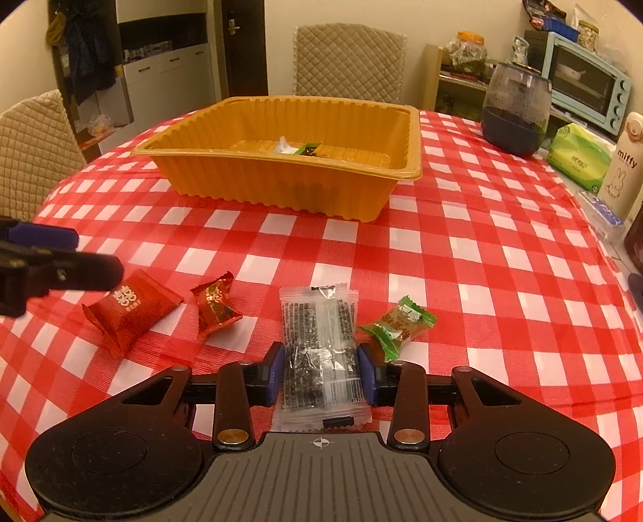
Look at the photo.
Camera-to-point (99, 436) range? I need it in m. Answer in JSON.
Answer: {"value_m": 0.046}
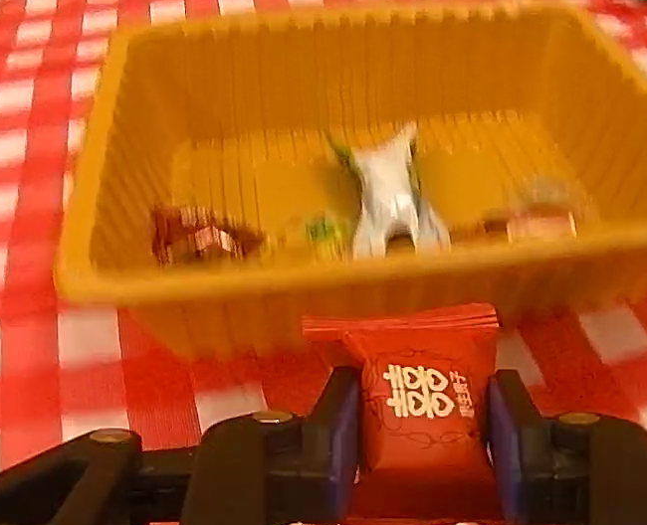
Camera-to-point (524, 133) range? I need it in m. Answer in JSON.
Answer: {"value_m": 0.419}
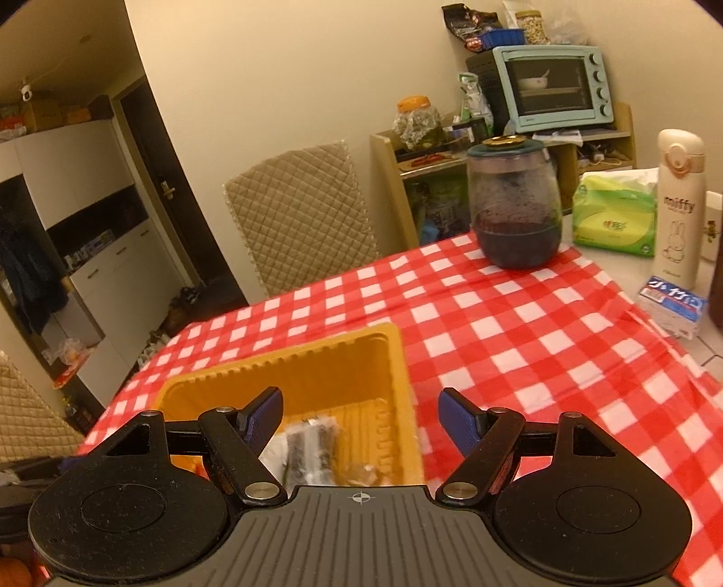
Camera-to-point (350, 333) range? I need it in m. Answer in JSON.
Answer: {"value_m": 0.305}
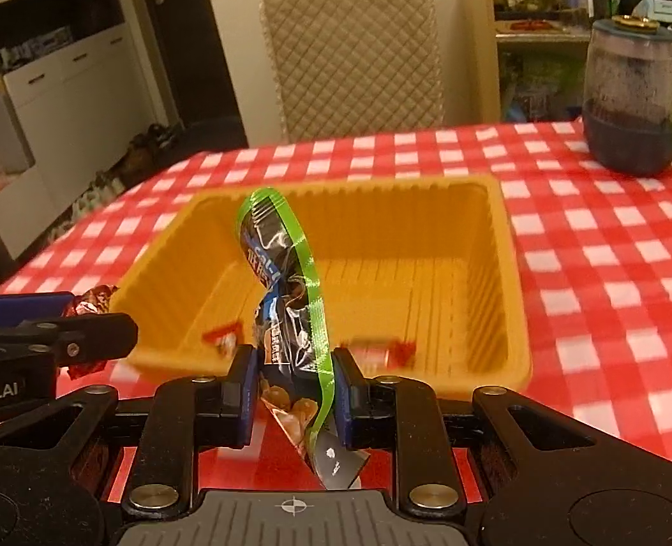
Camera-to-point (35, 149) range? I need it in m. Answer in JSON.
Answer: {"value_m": 1.992}
